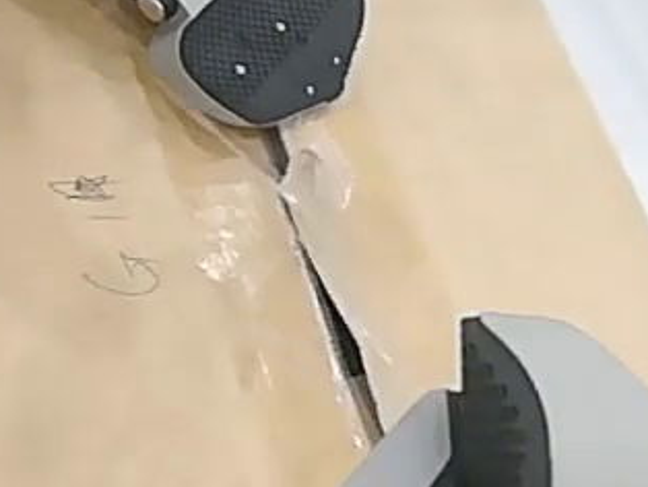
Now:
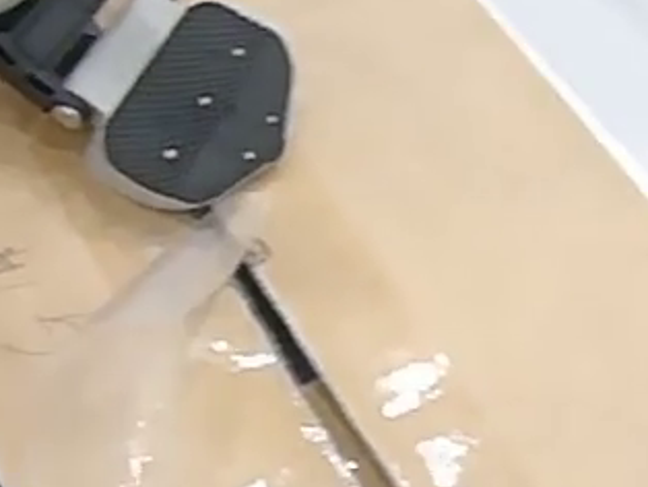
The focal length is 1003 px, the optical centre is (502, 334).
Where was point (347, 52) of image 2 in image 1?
[458, 89]
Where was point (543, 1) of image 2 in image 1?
hidden
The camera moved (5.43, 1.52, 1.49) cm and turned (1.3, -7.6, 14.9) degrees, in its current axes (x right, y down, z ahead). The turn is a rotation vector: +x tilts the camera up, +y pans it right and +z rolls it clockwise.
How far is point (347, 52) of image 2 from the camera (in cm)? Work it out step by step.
Match in image 1: (458, 89)
Lens distortion: small
Corrected for the turn = (458, 89) rotated by (-1.3, 7.6, -14.9) degrees = (531, 115)
Parallax in x = 531 - 347 = 184 px
Pixels from centre = 531 - 502 = 29 px
Depth = (focal length * move right - pixels from centre * move ahead) / parallax = (1003 * 5.43 - 29 * 1.49) / 184 = (5446.29 - 43.21) / 184 = 5403.08 / 184 = 29.4 cm
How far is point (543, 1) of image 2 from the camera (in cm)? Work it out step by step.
Match in image 1: hidden, so can't triangulate
Depth: about 159.0 cm
